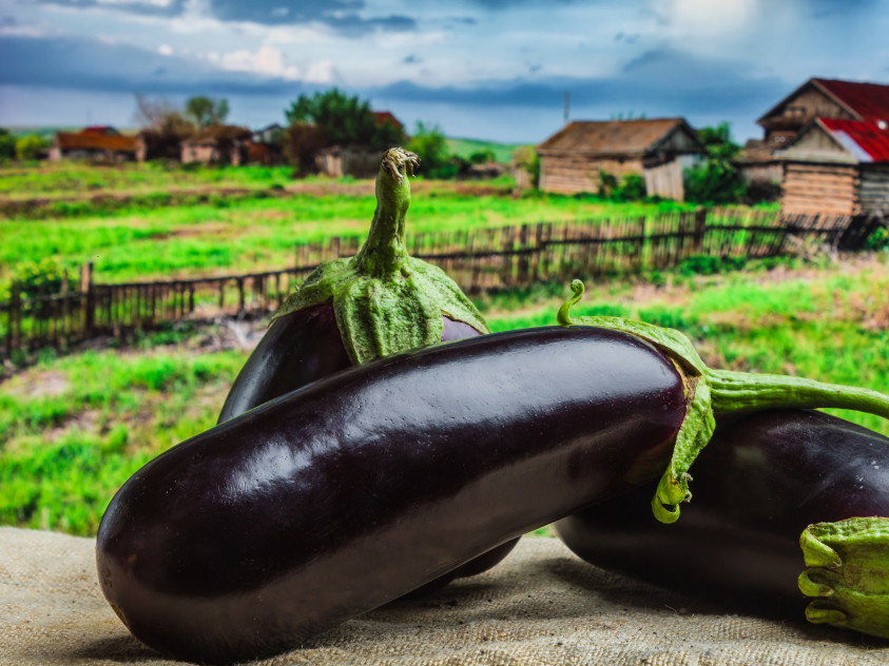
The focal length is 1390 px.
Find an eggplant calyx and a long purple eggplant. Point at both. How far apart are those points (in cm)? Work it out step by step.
Eggplant calyx: pixel (722, 397), depth: about 44.0 cm
Long purple eggplant: pixel (402, 482), depth: about 41.3 cm
Difference in the image plane: about 10.2 cm
Depth difference = 44.0 - 41.3 = 2.7 cm
Straight-line distance = sqrt(difference in the image plane^2 + depth difference^2) = sqrt(10.2^2 + 2.7^2) = 10.6 cm
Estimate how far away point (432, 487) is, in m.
0.41
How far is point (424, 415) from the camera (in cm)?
41.6
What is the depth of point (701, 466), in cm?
43.9
